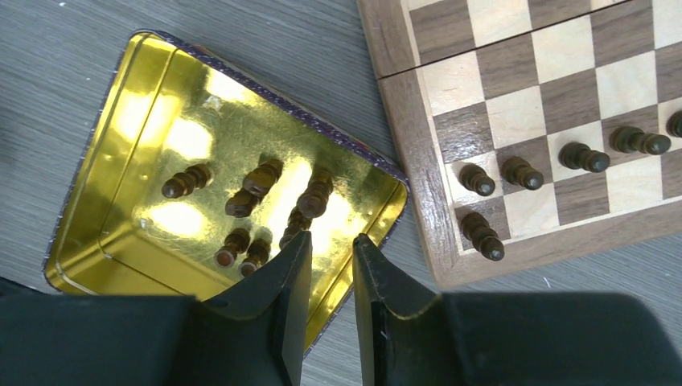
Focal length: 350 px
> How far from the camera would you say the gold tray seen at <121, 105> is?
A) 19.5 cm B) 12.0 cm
A) 19.5 cm
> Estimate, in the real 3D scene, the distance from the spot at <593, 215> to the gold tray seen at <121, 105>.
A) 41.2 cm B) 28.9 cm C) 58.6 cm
B) 28.9 cm
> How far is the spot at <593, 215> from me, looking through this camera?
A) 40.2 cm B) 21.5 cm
B) 21.5 cm
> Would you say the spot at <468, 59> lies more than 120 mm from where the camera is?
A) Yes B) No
A) Yes
